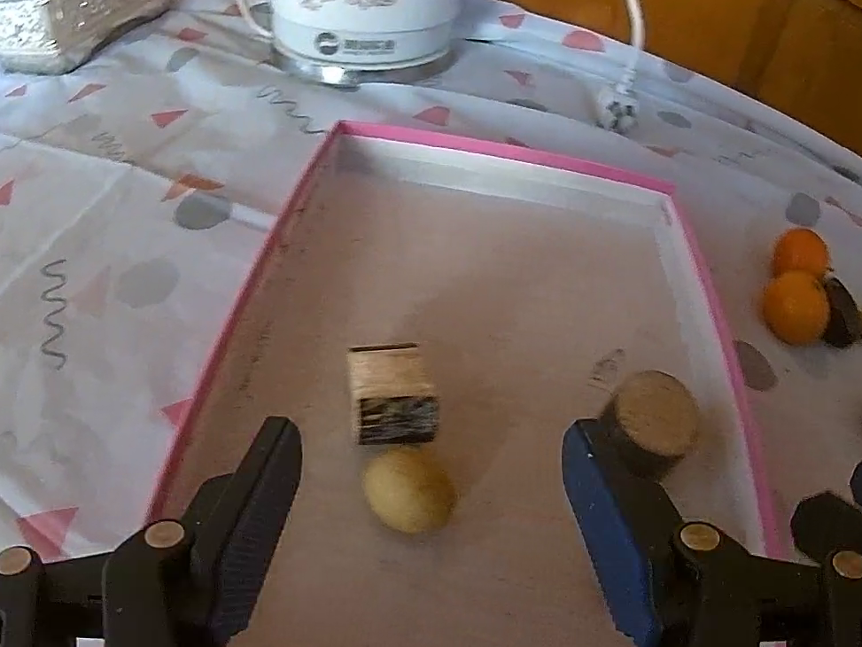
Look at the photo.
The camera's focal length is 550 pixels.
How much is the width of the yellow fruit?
2.5 centimeters.
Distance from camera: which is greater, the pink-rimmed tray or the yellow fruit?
The pink-rimmed tray.
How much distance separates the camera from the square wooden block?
16.1 centimeters.
